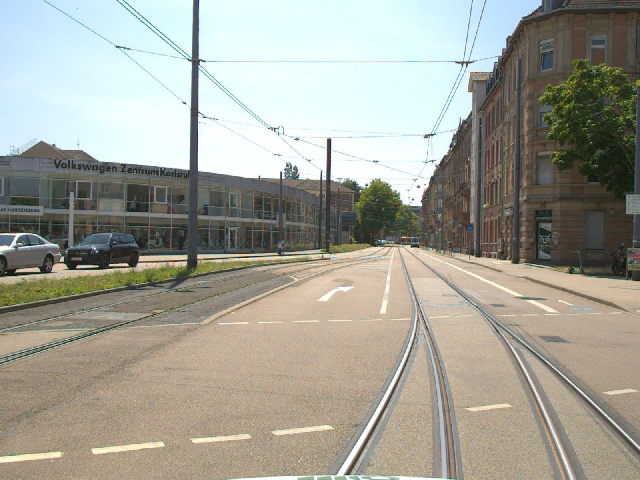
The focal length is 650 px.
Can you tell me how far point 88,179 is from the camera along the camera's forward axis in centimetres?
5391

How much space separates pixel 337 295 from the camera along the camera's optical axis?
18007 millimetres

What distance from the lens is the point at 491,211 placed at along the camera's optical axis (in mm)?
59764

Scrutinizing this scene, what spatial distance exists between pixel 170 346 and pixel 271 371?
2017mm

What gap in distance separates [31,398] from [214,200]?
61.7m

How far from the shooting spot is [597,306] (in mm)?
17610

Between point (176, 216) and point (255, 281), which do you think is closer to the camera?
point (255, 281)

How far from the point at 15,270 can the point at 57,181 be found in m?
32.7

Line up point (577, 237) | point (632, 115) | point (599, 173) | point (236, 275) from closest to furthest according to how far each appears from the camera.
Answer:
point (236, 275) → point (632, 115) → point (599, 173) → point (577, 237)

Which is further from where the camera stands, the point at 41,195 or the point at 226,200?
the point at 226,200

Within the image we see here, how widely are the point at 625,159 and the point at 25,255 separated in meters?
29.0

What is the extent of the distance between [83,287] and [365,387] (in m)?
11.7

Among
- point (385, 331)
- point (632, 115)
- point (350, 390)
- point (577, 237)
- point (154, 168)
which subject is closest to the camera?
point (350, 390)

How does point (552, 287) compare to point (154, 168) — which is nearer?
point (552, 287)

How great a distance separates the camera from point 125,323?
1130 cm

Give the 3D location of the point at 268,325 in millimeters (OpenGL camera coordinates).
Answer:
(-917, -1434, -11434)

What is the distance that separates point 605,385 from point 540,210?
3676 centimetres

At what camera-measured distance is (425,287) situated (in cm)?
2279

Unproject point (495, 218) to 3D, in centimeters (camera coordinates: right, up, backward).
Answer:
(1550, 184, -5714)

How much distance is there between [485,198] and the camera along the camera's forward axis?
6469cm

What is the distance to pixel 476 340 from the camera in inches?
408

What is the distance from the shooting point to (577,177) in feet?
134

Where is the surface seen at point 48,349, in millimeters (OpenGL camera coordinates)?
(-3644, -1398, -8645)
